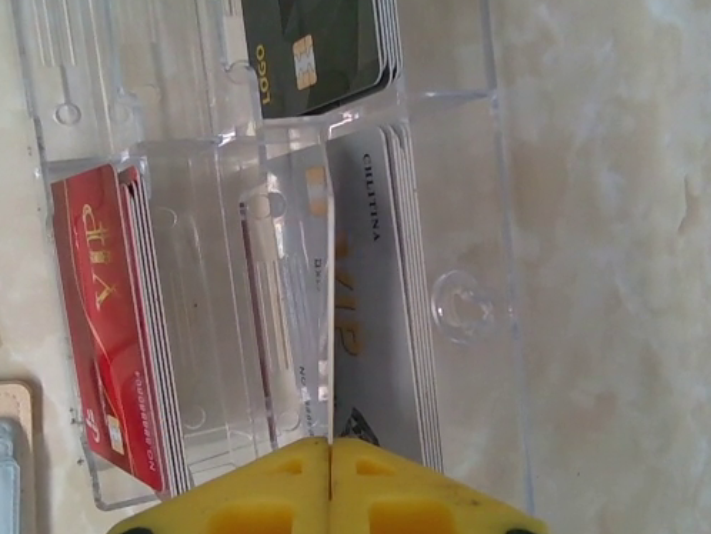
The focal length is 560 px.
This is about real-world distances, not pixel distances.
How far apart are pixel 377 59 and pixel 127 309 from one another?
0.086 metres

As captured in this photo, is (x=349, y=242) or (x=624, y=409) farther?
(x=624, y=409)

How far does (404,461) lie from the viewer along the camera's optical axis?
0.268 ft

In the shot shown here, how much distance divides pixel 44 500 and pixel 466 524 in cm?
16.6

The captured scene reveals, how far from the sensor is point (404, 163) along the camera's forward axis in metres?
0.112

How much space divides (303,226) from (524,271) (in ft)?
0.463

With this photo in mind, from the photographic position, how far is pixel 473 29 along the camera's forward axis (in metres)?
0.230

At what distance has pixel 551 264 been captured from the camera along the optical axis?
25.3 cm

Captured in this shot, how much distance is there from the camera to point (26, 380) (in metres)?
0.174

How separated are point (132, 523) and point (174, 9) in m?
0.171

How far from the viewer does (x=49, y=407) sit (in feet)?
0.580

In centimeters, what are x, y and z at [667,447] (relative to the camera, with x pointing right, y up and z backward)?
(15.6, -9.0, -28.8)

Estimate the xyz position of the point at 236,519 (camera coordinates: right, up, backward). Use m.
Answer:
(-0.015, -0.032, -0.071)

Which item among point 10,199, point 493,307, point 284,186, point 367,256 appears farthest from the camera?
point 493,307

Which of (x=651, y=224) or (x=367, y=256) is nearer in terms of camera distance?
(x=367, y=256)

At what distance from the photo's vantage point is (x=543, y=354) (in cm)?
25.4

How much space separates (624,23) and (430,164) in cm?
12.4

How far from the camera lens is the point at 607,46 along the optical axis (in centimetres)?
25.8

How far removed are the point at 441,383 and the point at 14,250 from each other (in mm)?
165

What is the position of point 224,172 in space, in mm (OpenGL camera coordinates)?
(-46, 33, -194)

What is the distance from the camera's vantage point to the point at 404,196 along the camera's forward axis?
112mm

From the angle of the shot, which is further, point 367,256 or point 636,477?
point 636,477

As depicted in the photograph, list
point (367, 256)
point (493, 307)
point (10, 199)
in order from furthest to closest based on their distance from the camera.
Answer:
1. point (493, 307)
2. point (10, 199)
3. point (367, 256)
